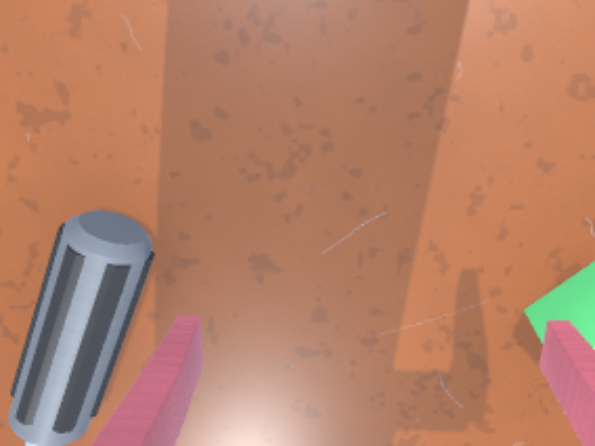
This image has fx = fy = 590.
Operator: Tell me the distance between pixel [436, 149] and the screwdriver seen at [72, 342]. Tell me briefly.
Robot: approx 121mm
Operator: Report the depth value at the screwdriver seen at [72, 342]. Tell me briefly.
Robot: Maybe 177mm.
Operator: Measure how far pixel [168, 55] and pixel [424, 333] are from each other. Tell me briefly.
Robot: 119mm or so.
Operator: If I'm looking through this camera, how far away is pixel [13, 47]? Tell me briefly.
Robot: It's about 174mm away.
Operator: camera to pixel [436, 149] distance pls
Tell me briefly.
Robot: Approximately 172mm.
Operator: How big is the depth gap between pixel [424, 333] and pixel [367, 61]? Tell me briefly.
Robot: Pixel [424, 333] is 29mm farther back.
